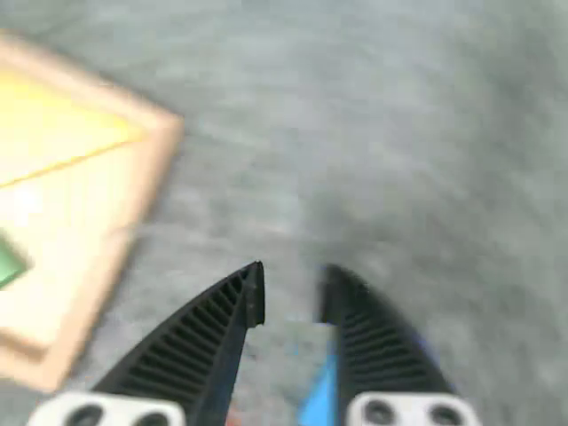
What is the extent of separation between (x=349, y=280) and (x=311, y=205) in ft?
0.17

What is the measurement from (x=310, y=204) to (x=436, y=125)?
61mm

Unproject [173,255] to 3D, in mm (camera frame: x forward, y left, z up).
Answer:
(164, 49, -17)

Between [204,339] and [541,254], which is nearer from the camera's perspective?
[204,339]

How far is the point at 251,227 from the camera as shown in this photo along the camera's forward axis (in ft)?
0.54

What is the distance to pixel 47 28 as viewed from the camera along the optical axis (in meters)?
0.15

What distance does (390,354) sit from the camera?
90mm

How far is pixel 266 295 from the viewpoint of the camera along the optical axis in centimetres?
16.8

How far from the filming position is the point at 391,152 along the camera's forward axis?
164 millimetres

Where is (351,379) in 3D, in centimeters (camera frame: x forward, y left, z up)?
(8.3, -1.2, -3.4)

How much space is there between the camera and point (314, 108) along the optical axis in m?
0.16

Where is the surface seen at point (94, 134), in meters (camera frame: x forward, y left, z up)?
(0.147, 0.073, 0.029)

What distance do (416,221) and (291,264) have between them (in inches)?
2.18

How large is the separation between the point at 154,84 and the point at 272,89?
45 mm

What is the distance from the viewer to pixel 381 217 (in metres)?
0.17

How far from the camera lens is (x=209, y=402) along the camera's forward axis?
81mm

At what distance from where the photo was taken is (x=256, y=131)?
160 millimetres

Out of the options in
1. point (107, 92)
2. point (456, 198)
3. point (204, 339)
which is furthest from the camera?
point (456, 198)

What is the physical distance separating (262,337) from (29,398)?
10.1 cm

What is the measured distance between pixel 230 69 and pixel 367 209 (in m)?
0.08

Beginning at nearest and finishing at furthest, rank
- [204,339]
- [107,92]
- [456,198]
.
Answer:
1. [204,339]
2. [107,92]
3. [456,198]

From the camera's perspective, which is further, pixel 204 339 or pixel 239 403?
pixel 239 403

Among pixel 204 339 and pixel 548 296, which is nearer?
pixel 204 339
